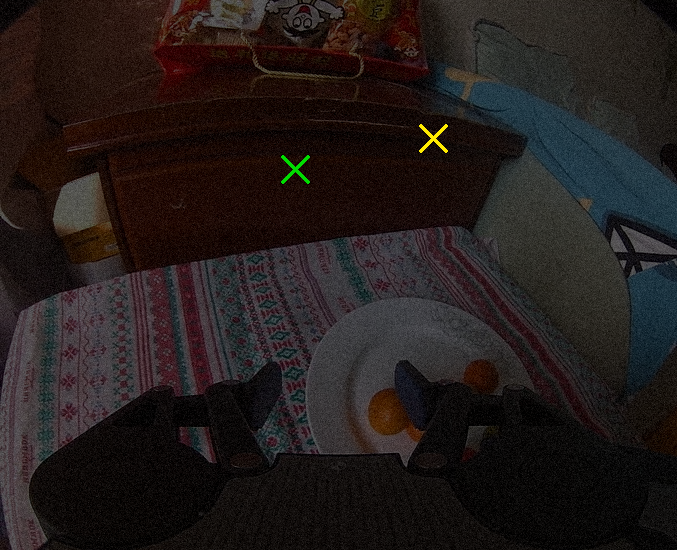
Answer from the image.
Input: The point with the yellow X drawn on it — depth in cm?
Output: approx. 27.8 centimeters
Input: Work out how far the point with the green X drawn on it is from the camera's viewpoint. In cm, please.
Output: approx. 27.2 centimeters
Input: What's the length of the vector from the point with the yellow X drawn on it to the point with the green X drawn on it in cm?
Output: approx. 13.9 centimeters
